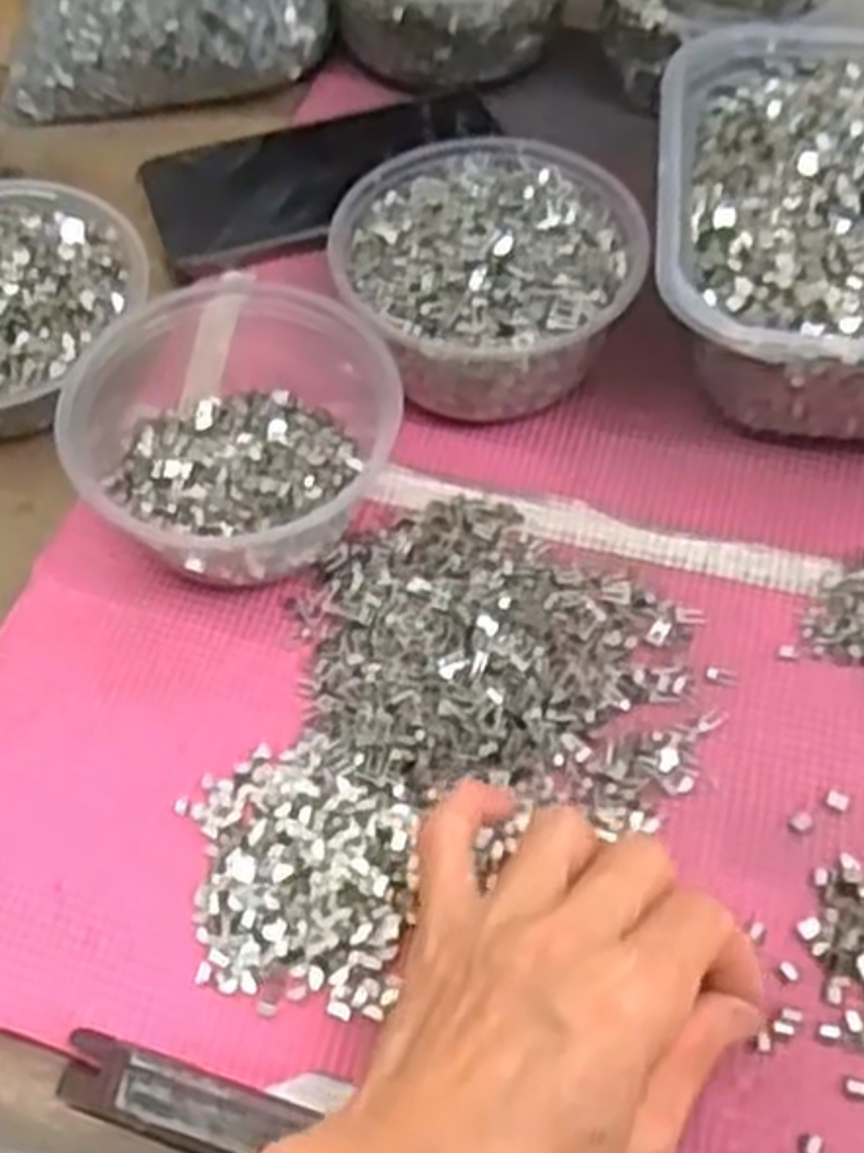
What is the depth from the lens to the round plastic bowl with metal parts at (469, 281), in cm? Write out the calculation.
Edges: (325, 255), (651, 257)
Real span across the line of sight: about 12.6 cm
Apparent span = sqrt((651 - 325)^2 + (257 - 255)^2) = 326 px
Focal length: about 1340 px
Depth = focal length * real span / apparent span = 1340 * 12.6 / 326 = 51.8 cm
